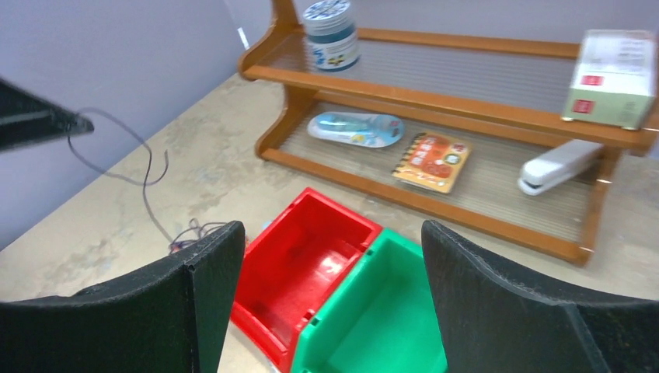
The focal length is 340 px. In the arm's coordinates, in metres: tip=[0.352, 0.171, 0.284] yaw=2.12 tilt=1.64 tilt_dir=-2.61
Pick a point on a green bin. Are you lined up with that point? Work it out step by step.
Green bin: at (371, 332)
Going straight down, the gripper lands: below the picture
Error right in the picture ≈ -0.018 m
Error up in the picture ≈ 0.051 m
Picture right, in the arm's axes = (cos(yaw), sin(yaw)) = (cos(2.12), sin(2.12)) = (-0.522, 0.853)
Picture up, in the arm's axes = (-sin(yaw), cos(yaw)) = (-0.853, -0.522)
Move = error right * picture right + error up * picture up = -0.018 * (-0.522, 0.853) + 0.051 * (-0.853, -0.522) = (-0.034, -0.042) m
Target = tip + move = (0.352, 0.171) + (-0.034, -0.042) = (0.318, 0.129) m
Distance to move = sqrt((-0.034)^2 + (-0.042)^2) = 0.054 m
Lined up (within 0.02 m)? 0.054 >= 0.02, so no
